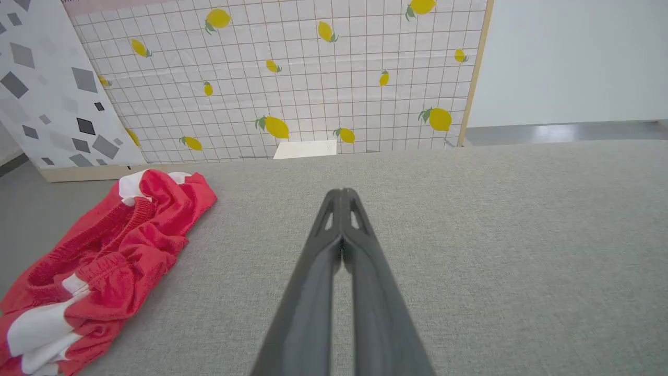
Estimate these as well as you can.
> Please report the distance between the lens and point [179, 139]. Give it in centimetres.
Around 95.4 centimetres.
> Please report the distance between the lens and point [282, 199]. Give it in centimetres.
Around 33.9 centimetres.
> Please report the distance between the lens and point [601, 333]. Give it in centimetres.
Around 18.0 centimetres.
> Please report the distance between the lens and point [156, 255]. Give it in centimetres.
Around 23.2 centimetres.
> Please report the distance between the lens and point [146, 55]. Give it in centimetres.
Around 78.2 centimetres.
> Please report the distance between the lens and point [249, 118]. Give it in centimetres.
Around 90.3 centimetres.
